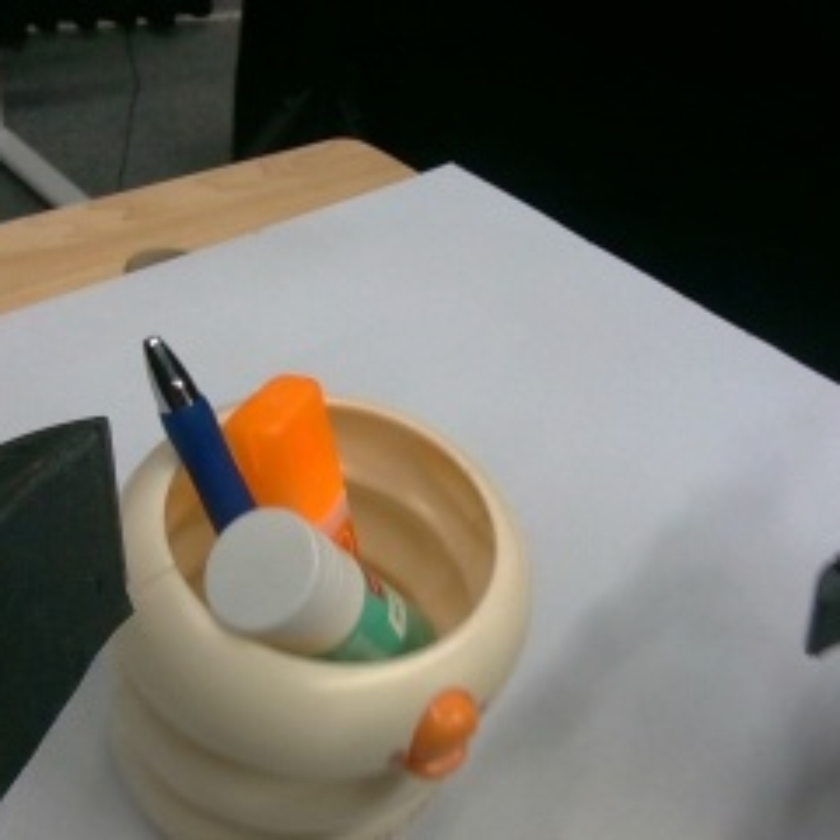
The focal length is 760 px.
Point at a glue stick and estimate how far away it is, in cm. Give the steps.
Position in the image: (295, 596)
Endpoints: (280, 645), (349, 557)
Size in the image = √((349 - 280)² + (645 - 557)²) = 112 px
Real size ≈ 2.3 cm
Distance from the camera = focal length × real size / size in the image = 760 × 2.3 / 112 = 15.6 cm
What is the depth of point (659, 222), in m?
1.013
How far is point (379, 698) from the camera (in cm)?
15.0
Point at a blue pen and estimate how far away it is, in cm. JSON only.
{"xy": [187, 414], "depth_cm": 16.9}
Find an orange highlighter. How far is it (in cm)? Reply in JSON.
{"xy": [278, 428], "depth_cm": 17.8}
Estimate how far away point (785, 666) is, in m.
0.305
